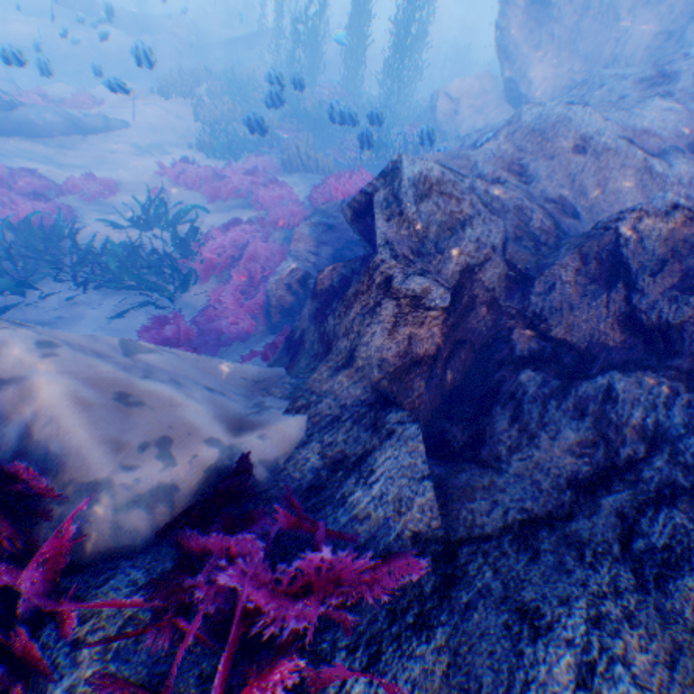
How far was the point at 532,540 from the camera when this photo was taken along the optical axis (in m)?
2.91

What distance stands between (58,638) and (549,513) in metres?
2.60

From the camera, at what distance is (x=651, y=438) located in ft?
11.2

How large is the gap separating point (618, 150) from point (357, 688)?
724 centimetres

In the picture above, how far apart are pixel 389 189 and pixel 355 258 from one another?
1.19 m

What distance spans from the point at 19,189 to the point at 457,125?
12.9 metres

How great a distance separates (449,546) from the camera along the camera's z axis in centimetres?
296

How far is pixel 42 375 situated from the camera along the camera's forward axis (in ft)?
10.5

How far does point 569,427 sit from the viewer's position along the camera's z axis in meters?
3.74

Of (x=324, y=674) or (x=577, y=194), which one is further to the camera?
(x=577, y=194)

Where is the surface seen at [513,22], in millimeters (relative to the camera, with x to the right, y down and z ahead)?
(5438, -10581, 14762)

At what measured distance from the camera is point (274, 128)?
1568cm

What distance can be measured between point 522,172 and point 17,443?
6.40 m

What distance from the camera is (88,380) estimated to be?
3416mm

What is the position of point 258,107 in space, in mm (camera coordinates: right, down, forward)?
(-3321, -9222, 18503)

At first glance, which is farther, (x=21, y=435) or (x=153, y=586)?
(x=21, y=435)

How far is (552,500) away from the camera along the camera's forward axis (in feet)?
10.5

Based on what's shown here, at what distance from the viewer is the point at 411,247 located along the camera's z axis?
4616mm

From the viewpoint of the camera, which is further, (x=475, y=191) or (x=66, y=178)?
(x=66, y=178)

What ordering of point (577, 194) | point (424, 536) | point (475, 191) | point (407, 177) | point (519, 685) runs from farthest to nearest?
point (577, 194) > point (475, 191) > point (407, 177) > point (424, 536) > point (519, 685)

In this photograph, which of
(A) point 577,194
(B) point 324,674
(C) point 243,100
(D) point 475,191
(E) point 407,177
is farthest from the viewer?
(C) point 243,100

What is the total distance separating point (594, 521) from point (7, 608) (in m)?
3.11

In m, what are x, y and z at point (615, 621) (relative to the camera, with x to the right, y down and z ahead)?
(1.22, 1.22, 2.32)
